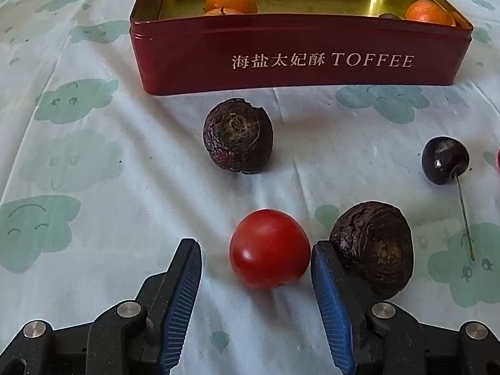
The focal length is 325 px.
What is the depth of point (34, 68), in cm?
22.1
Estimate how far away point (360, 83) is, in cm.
20.9
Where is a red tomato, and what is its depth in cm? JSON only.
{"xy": [268, 248], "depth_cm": 11.0}
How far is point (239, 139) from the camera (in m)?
0.151
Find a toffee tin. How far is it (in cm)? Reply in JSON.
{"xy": [299, 59], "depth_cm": 18.8}
